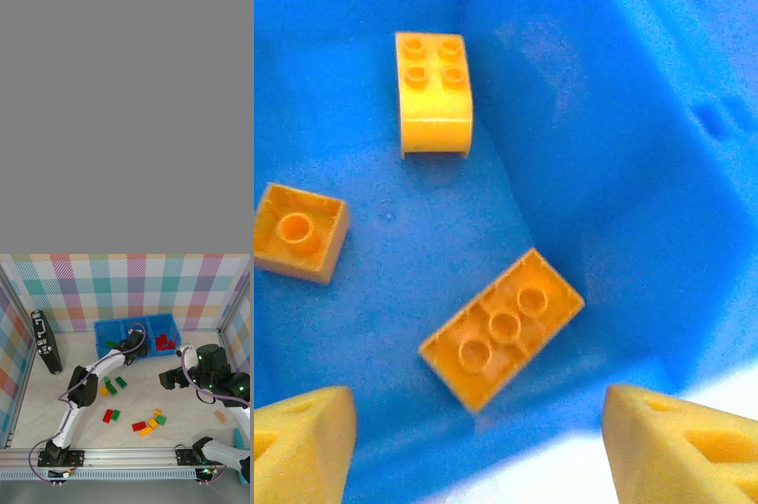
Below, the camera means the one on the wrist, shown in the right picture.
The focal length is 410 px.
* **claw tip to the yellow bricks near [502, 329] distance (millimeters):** 71
